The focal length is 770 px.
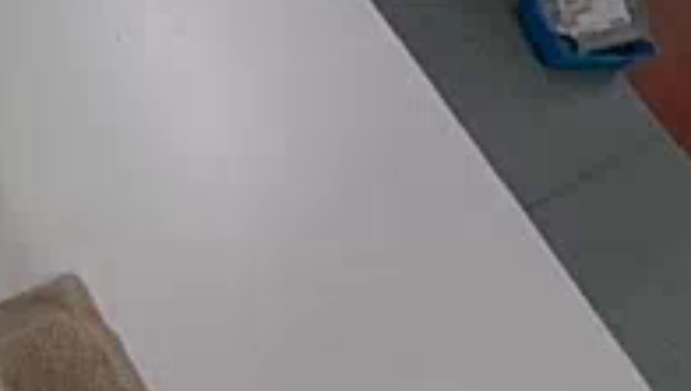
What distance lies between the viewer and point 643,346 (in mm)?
1675

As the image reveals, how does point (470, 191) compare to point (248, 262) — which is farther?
point (470, 191)

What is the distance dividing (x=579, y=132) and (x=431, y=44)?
406 millimetres

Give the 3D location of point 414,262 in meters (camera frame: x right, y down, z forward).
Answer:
(0.034, 0.036, 0.420)

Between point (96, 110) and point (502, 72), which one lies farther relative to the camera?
point (502, 72)

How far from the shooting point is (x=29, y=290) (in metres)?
0.308

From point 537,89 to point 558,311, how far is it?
5.058 feet

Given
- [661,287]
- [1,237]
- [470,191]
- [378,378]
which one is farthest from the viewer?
[661,287]

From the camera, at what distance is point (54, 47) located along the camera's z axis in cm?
37.5

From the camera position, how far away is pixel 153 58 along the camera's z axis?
40.2 cm

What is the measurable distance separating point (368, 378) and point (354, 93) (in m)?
0.171

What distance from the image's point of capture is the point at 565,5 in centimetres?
199.0

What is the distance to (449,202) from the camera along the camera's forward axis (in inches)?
17.85

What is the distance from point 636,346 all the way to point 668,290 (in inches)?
7.76

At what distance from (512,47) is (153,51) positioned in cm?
165.8

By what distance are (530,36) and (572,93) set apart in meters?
0.169

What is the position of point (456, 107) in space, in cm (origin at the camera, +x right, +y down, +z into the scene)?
(22.9, -18.8, 176.7)

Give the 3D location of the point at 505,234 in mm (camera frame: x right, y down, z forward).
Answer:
(88, 23, 462)

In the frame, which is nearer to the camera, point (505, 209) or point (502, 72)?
point (505, 209)

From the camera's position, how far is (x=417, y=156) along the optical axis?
0.459 metres

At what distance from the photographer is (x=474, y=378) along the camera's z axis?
0.402 meters

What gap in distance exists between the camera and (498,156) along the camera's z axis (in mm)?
1751

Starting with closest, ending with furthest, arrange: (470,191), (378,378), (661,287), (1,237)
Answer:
(1,237), (378,378), (470,191), (661,287)
